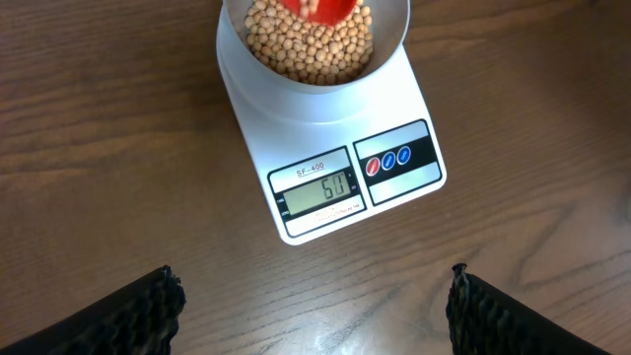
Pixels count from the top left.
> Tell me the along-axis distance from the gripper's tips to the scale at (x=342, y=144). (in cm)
17.3
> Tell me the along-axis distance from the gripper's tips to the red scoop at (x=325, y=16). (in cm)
17.2
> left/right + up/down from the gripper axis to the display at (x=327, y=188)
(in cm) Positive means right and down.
[0.8, 4.9]
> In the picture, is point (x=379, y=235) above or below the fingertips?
above
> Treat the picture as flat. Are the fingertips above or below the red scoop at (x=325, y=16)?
below
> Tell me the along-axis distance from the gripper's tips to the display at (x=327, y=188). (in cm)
15.6
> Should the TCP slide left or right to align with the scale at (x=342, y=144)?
right
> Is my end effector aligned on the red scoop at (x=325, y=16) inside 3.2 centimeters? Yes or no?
no
